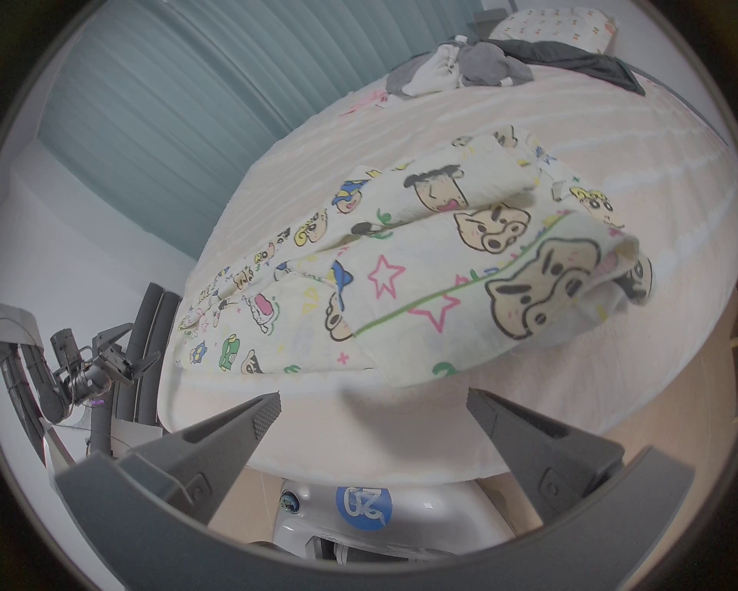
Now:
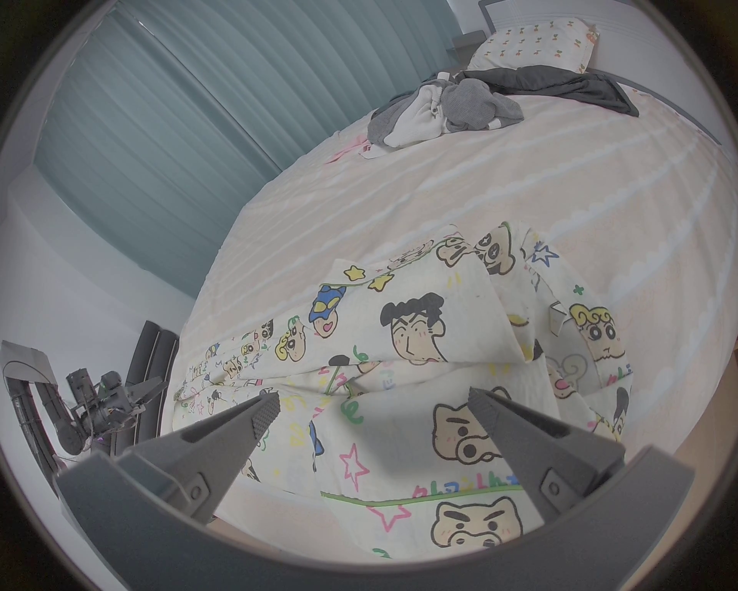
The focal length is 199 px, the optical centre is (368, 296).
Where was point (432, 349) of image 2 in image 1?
[454, 189]
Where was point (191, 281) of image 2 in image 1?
[196, 244]
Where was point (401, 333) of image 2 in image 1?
[424, 185]
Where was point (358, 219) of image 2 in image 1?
[376, 147]
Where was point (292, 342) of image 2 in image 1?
[313, 225]
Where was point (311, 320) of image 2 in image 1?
[335, 203]
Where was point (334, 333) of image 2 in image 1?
[357, 207]
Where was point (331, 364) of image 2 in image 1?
[353, 231]
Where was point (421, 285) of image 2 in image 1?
[440, 161]
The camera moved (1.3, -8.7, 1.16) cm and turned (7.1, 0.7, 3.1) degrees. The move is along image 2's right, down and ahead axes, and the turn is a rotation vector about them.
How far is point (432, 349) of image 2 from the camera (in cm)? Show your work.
Match in image 1: (454, 189)
Lens distortion: too large to triangulate
Depth by eye ~ 11.0 cm
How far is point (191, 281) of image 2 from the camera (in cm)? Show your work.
Match in image 1: (196, 244)
Lens distortion: too large to triangulate
Depth by eye ~ 162.8 cm
